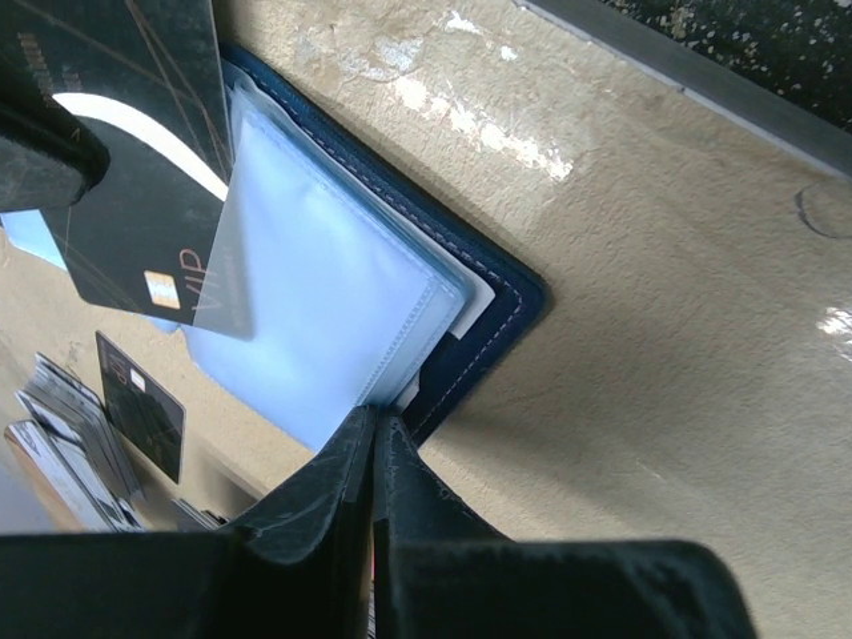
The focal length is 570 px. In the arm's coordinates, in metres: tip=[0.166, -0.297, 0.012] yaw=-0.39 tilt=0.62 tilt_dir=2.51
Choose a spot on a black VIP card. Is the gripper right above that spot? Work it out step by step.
Black VIP card: at (147, 412)
Where the gripper would land: (391, 403)
Error right in the image ≈ -0.137 m
Error up in the image ≈ -0.089 m
Image right, in the arm's axes = (cos(yaw), sin(yaw)) = (cos(-0.39), sin(-0.39)) = (0.925, -0.380)
Image up, in the arm's axes = (-sin(yaw), cos(yaw)) = (0.380, 0.925)
Move = error right × image right + error up × image up = -0.137 × (0.925, -0.380) + (-0.089) × (0.380, 0.925) = (-0.161, -0.030) m
New position = tip + move = (0.166, -0.297) + (-0.161, -0.030) = (0.005, -0.327) m
Length of the move = √((-0.161)² + (-0.030)²) = 0.164 m
Lined up (within 0.02 m)? 0.164 ≥ 0.02, so no
